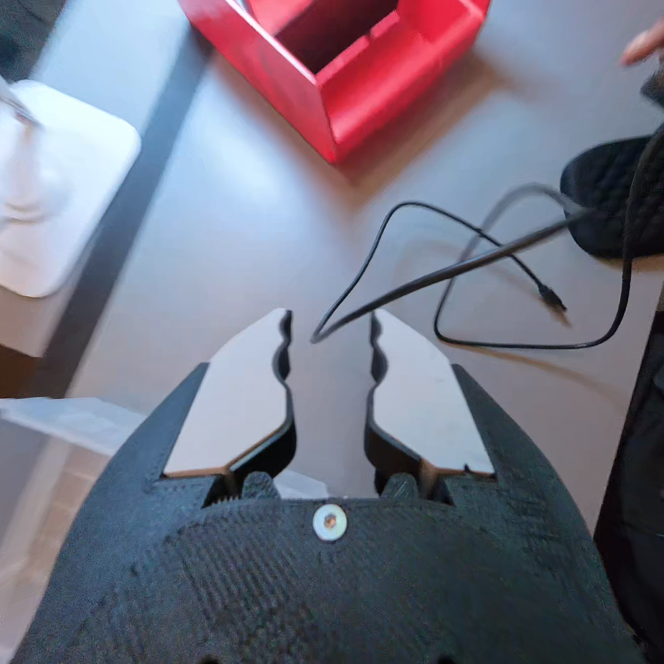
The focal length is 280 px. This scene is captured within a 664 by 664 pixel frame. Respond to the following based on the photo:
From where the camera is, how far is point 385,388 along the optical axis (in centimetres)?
8.3

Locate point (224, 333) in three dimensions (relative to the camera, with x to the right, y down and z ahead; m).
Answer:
(-0.116, 0.001, 0.302)

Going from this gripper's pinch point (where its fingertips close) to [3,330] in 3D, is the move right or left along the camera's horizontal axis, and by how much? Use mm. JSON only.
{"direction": "left", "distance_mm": 358}

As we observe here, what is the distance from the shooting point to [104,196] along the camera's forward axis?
31.4 centimetres

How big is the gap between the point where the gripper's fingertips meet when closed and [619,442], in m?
0.358

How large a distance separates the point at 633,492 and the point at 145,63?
711 mm

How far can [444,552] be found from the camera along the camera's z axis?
0.151ft

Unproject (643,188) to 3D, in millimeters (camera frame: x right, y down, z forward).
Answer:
(323, -149, 289)

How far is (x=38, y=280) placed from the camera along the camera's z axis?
305 mm

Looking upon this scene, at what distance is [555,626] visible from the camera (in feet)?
0.128

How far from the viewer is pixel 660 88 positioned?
0.155 metres

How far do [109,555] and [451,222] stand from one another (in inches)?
13.84

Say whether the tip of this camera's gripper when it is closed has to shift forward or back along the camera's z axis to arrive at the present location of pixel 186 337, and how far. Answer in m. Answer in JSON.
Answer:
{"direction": "forward", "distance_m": 0.158}

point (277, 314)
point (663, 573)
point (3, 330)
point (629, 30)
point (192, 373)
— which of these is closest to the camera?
point (192, 373)

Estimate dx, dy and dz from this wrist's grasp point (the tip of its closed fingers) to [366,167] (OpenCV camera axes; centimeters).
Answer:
(4.0, -17.8, 17.4)

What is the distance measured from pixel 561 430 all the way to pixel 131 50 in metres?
0.652

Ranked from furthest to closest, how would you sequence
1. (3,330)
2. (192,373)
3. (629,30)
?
(629,30) > (3,330) > (192,373)

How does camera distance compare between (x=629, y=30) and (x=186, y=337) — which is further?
(x=629, y=30)

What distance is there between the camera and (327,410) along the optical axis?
29.3 cm

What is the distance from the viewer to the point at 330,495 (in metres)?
0.285

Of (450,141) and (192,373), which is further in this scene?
(450,141)

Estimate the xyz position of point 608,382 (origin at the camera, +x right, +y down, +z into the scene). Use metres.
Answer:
(0.289, 0.053, 0.291)

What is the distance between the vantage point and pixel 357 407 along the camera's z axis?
293mm

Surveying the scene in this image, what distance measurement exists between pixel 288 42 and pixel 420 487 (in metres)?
0.378

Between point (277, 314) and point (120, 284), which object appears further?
point (120, 284)

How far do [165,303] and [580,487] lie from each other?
47.4cm

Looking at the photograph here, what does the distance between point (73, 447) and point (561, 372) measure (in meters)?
0.517
